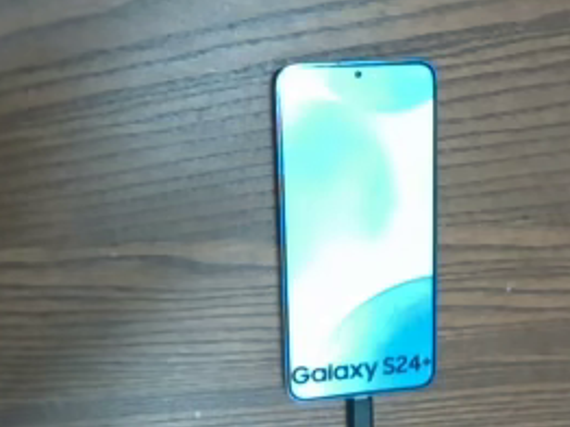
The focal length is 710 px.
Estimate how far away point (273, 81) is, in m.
0.32
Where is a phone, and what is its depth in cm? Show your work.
Location: (355, 105)
Edge pixels: (354, 62), (354, 395)
Apparent size = 395 − 62 = 333 px
Real size ≈ 15.7 cm
Depth = focal length × real size / apparent size = 710 × 15.7 / 333 = 33.5 cm
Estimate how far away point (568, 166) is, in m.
0.35
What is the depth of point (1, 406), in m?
0.32
